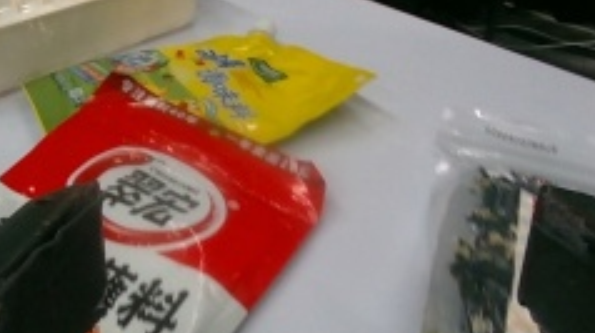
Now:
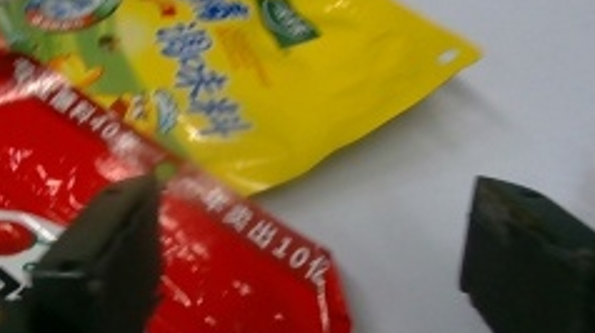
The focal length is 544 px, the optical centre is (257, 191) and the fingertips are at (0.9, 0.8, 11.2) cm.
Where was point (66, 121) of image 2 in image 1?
[155, 110]
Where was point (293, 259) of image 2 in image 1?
[291, 167]
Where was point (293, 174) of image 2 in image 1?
[284, 134]
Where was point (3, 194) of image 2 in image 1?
[129, 139]
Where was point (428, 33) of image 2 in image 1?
[348, 71]
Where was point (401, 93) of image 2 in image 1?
[335, 98]
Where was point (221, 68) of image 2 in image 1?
[236, 89]
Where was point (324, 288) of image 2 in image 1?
[310, 179]
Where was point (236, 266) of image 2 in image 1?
[262, 170]
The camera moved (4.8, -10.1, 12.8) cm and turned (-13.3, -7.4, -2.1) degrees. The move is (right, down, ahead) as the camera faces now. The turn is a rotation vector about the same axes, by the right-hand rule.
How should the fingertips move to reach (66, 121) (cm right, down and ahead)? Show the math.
Match in image 1: (155, 110)
Lens distortion: small
Without the rotation = (155, 110) rotated by (13.3, 7.4, 2.1) degrees = (228, -27)
Disparity in x = 228 - 66 = 162 px
Pixels from centre = 228 - 257 = -29 px
Depth = (focal length * move right - pixels from centre * move ahead) / disparity = (544 * 4.8 - (-29) * 12.8) / 162 = (2611.2 - (-371.2)) / 162 = 2982.4 / 162 = 18.4 cm
Right of the camera = (x - centre x) * depth / focal length = (66 - 257) * 18.4 / 544 = -6.5 cm
Down from the camera = (y - centre y) * depth / focal length = (121 - 191) * 18.4 / 544 = -2.4 cm
From the fingertips = (right, down, depth) - fingertips = (-6.5, -2.4, 18.4) - (0.9, 0.8, 11.2) = (-7.4, -3.2, 7.2) cm
Between the fingers? no
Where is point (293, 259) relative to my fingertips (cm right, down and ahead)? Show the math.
Match in image 1: (291, 167)
Lens distortion: small
Without the rotation = (291, 167) rotated by (13.3, 7.4, 2.1) degrees = (369, 38)
Disparity in y = 38 - 259 = -221 px
Pixels from centre = 38 - 191 = -153 px
Depth = (focal length * move down - pixels from centre * move ahead) / disparity = (544 * (-10.1) - (-153) * 12.8) / (-221) = (-5494.4 - (-1958.4)) / (-221) = -3536 / (-221) = 16.0 cm
Right of the camera = (x - centre x) * depth / focal length = (293 - 257) * 16.0 / 544 = 1.1 cm
Down from the camera = (y - centre y) * depth / focal length = (259 - 191) * 16.0 / 544 = 2.0 cm
From the fingertips = (right, down, depth) - fingertips = (1.1, 2.0, 16.0) - (0.9, 0.8, 11.2) = (0.2, 1.2, 4.8) cm
Between the fingers? no
